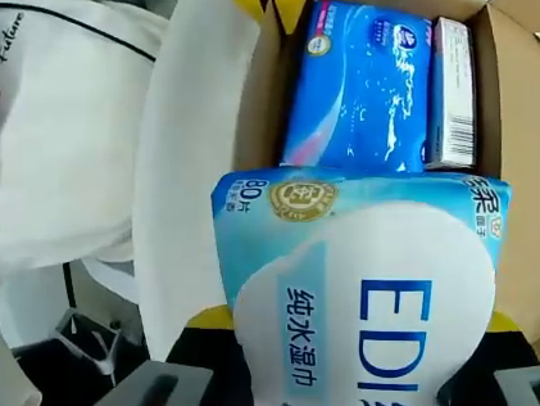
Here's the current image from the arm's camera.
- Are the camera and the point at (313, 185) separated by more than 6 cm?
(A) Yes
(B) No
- (A)
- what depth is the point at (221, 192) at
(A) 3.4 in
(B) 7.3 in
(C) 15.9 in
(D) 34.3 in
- (A)
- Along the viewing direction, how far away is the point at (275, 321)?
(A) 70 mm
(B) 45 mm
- (A)
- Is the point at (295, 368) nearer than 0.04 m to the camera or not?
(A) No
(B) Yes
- (A)
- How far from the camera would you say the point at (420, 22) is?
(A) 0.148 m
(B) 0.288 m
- (A)
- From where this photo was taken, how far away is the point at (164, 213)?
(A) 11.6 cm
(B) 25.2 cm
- (B)
